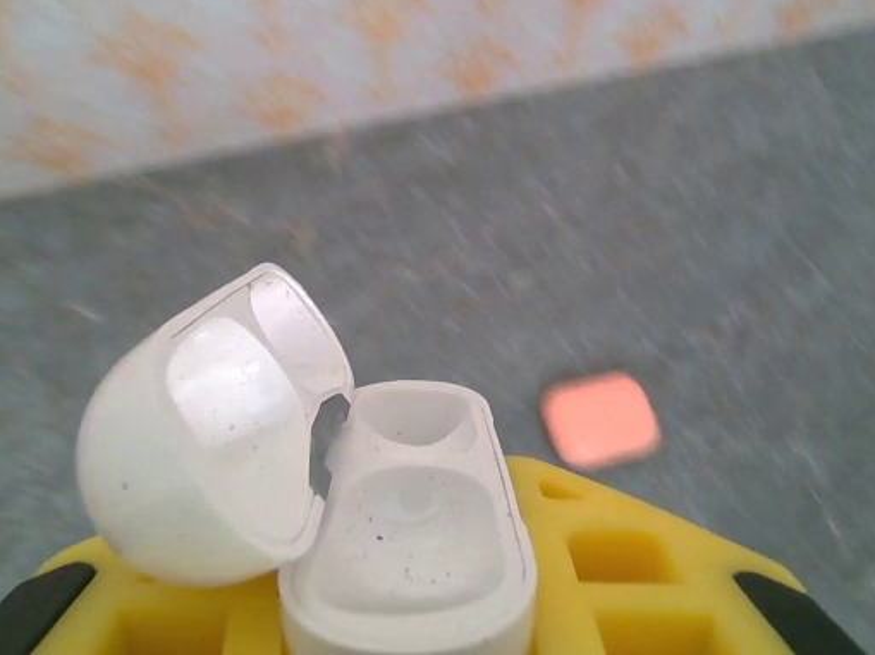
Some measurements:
Q1. Suppose the coral-pink case @ <599, 418> and a cup placed at the exact middle of the image trade positions. Which way does the cup travel, left or right?
A1. Right

Q2. Which way should the camera turn, left or right, for the coral-pink case @ <599, 418> to still be visible after whatever is at the centre of the current view has left the frame?
A2. Right

